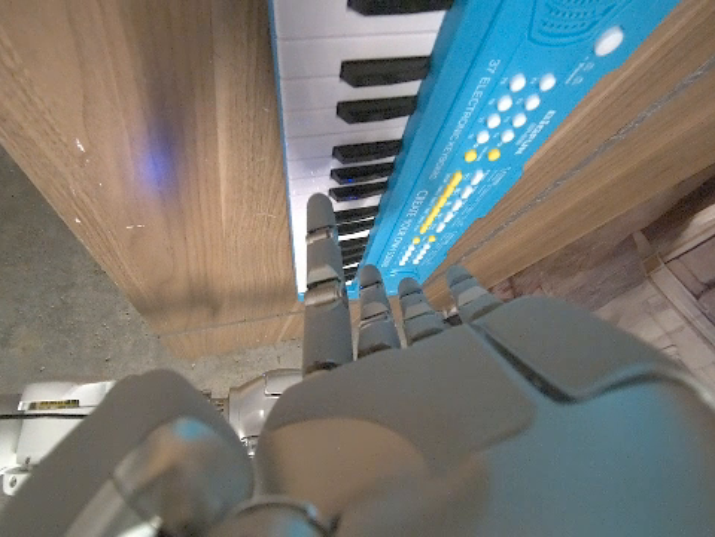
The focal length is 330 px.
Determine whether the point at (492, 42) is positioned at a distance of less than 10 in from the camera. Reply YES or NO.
YES
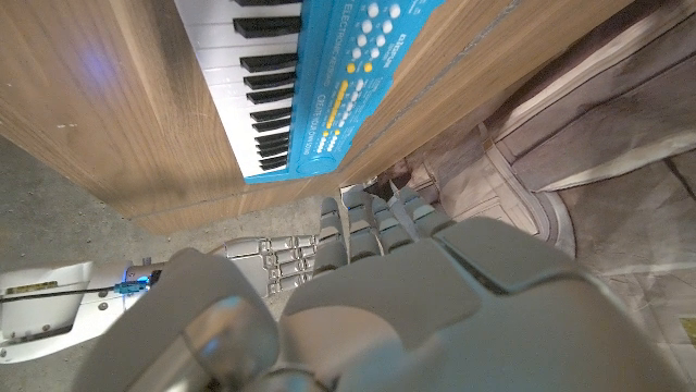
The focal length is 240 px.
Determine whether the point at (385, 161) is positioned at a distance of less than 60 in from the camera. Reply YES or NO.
YES
